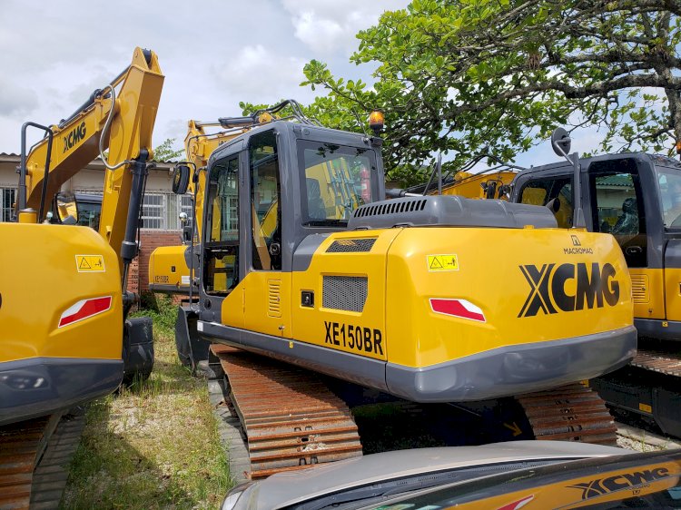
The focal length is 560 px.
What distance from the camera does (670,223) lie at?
5.05 m

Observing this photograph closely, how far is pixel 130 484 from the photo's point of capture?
159 inches

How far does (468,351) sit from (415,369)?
30 cm

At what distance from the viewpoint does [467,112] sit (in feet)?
25.2

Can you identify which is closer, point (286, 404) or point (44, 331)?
point (44, 331)

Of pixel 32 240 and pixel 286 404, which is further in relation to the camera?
pixel 286 404

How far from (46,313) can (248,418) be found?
142 cm

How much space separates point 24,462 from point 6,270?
0.98 meters

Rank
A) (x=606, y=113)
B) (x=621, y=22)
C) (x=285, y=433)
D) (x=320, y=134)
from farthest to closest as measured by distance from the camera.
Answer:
(x=606, y=113) > (x=621, y=22) > (x=320, y=134) > (x=285, y=433)

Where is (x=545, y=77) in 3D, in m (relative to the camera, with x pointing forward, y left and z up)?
(8.09, -2.94, 2.55)

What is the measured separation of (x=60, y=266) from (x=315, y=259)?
5.07 feet

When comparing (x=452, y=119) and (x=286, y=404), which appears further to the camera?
(x=452, y=119)

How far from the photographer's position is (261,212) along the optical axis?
14.7ft

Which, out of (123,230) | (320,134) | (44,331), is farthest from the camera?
(123,230)

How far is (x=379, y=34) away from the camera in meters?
6.80

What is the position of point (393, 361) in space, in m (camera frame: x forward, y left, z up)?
(3.14, -0.30, -0.59)

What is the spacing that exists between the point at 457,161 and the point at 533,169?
86.3 inches

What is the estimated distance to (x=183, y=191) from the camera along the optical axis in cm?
544

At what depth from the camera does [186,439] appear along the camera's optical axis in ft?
16.4

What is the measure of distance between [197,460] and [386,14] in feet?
17.3

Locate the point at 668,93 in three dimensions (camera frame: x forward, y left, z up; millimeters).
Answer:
(8117, -4731, 2323)

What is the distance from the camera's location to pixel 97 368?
3.06 m

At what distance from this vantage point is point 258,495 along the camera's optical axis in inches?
89.7
